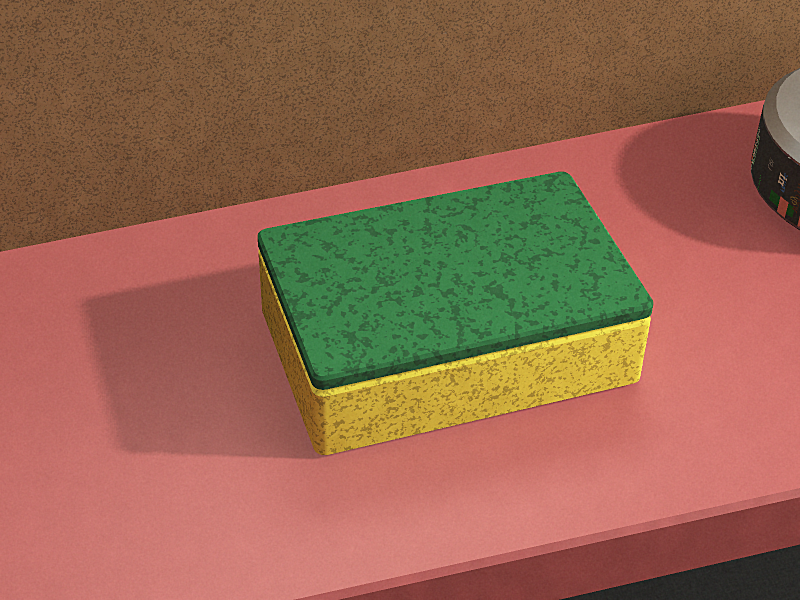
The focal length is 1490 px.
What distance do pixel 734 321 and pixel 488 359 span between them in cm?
10.7

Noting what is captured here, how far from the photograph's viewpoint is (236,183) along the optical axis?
55.8 centimetres

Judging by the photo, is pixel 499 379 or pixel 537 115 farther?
pixel 537 115

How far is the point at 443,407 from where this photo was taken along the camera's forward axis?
474mm

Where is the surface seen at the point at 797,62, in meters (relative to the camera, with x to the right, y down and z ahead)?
(0.164, -0.098, 0.613)

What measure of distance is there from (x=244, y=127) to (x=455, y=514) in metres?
0.171

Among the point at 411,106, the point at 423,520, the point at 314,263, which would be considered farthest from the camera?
the point at 411,106

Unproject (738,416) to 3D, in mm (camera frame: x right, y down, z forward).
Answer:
(112, 38, 489)

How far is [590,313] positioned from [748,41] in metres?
0.184

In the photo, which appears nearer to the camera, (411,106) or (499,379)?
(499,379)

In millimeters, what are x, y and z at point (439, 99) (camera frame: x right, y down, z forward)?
(15, -76, 563)

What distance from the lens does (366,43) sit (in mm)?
535

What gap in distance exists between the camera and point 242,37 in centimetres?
51.6

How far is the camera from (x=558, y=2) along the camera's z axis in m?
0.552

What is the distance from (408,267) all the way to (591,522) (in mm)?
101

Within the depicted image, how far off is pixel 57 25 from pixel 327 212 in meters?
0.126

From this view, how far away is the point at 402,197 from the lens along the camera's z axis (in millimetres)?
570

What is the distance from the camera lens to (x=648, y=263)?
0.544 meters

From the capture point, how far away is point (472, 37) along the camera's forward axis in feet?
1.802

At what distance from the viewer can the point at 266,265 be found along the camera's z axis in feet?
1.607

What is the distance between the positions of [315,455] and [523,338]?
0.250 ft

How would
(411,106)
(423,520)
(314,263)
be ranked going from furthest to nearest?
(411,106), (314,263), (423,520)

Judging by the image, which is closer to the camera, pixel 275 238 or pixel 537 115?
pixel 275 238
